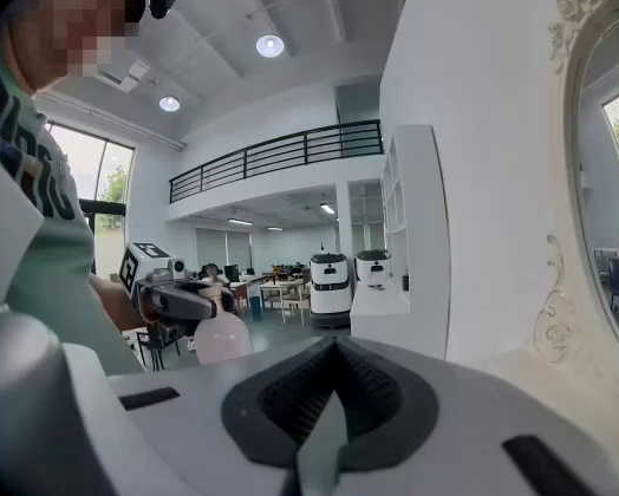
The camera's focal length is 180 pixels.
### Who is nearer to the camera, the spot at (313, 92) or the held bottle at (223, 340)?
the held bottle at (223, 340)

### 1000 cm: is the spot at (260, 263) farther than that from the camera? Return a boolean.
false

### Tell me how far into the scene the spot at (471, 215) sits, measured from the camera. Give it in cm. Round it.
about 60 cm

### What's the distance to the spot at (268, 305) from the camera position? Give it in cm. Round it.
about 381 cm

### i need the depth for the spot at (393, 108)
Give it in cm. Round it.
about 175 cm

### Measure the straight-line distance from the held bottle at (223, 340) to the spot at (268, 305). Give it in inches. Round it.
about 152 in

